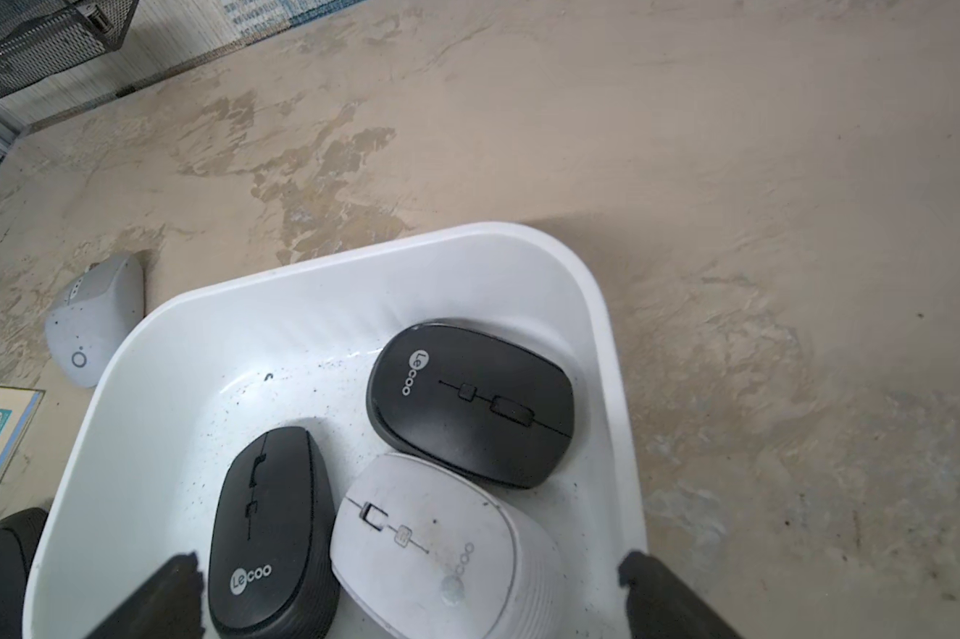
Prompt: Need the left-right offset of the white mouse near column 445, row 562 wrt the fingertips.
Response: 12 mm right.

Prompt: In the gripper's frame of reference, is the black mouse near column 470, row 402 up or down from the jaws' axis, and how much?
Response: 40 mm down.

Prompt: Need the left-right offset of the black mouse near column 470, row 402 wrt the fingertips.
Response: 24 mm right.

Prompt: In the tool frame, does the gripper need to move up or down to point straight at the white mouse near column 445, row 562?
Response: Down.

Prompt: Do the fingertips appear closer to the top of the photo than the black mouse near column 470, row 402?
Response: No.

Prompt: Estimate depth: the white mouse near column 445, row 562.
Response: Approx. 180 mm.

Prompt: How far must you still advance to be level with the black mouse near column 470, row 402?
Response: Approx. 111 mm.

